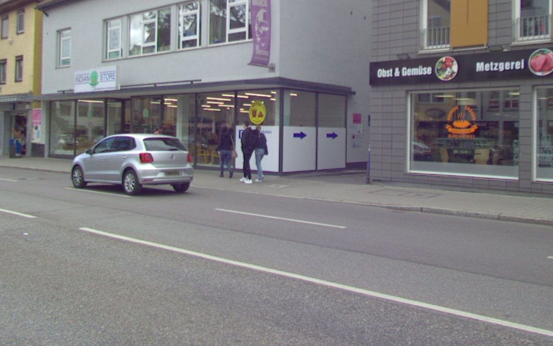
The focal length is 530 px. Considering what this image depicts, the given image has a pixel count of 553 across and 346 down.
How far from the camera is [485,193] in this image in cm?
1278

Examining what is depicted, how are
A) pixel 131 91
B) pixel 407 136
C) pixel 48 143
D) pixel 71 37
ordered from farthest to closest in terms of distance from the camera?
pixel 48 143
pixel 71 37
pixel 131 91
pixel 407 136

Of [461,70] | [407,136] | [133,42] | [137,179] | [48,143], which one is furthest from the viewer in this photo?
[48,143]

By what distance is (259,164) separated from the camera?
53.9 ft

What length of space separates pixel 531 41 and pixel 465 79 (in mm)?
1780

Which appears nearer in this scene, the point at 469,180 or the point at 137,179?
the point at 137,179

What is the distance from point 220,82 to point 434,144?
726cm

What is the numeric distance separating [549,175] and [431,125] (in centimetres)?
473

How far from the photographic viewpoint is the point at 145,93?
22916 millimetres

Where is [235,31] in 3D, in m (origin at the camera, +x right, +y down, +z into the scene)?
(-1.50, -5.08, 19.32)

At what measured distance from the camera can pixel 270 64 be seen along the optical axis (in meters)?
17.9

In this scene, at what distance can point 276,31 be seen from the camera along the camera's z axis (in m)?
17.7

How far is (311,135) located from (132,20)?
10.5 m

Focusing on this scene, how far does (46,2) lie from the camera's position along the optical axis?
27258 millimetres

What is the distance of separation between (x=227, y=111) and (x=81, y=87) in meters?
15.2

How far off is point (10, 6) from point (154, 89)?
1630 centimetres

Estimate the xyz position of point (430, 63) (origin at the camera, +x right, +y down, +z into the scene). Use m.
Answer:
(4.05, -2.79, 13.79)

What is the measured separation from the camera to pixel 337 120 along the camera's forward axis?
21.3 metres

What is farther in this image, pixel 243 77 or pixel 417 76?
pixel 243 77

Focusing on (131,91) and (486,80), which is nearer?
(486,80)

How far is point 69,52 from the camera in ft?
88.7

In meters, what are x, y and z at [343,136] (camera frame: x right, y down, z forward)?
(2.63, -1.39, 20.86)

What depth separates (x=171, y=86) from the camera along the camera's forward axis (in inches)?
776
